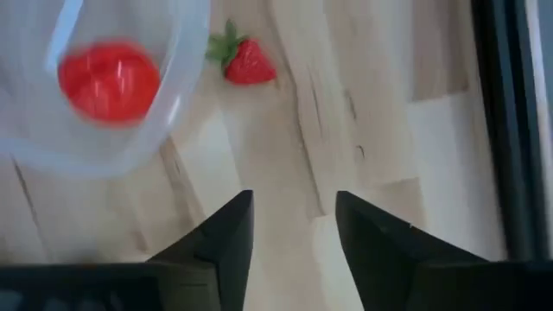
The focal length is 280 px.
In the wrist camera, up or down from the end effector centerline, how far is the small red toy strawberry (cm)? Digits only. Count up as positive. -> 4.4
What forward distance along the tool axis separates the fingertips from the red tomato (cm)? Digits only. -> 7.0
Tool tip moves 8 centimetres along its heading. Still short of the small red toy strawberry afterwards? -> Yes
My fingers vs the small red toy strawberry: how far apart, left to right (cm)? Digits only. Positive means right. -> -3.0
